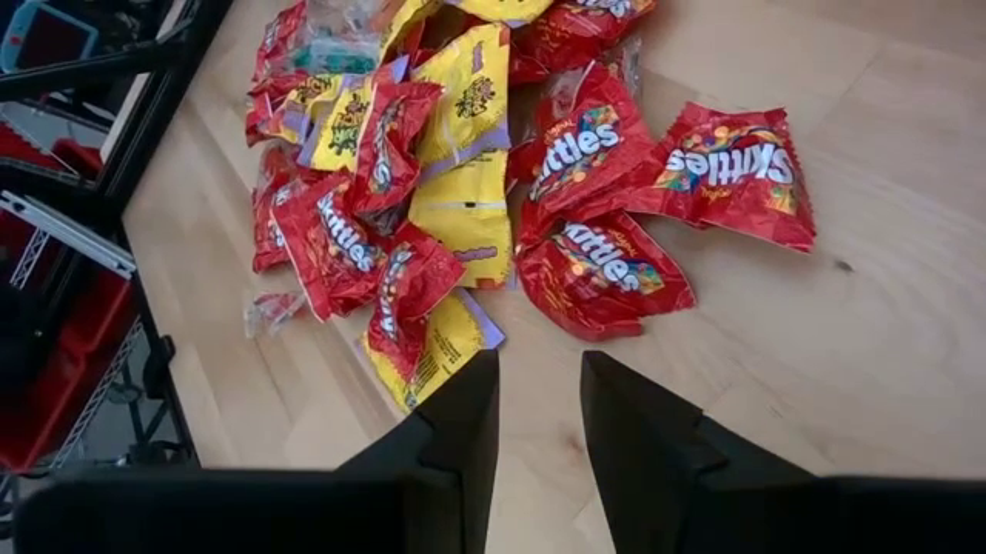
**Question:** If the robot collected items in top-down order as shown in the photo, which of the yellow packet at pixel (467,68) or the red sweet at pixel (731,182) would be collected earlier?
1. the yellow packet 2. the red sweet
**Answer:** 1. the yellow packet

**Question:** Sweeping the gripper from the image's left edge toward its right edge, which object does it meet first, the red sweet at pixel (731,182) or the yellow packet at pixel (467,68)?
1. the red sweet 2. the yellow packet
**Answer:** 2. the yellow packet

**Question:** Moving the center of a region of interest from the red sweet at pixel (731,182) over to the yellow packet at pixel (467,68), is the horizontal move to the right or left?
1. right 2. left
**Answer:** 2. left

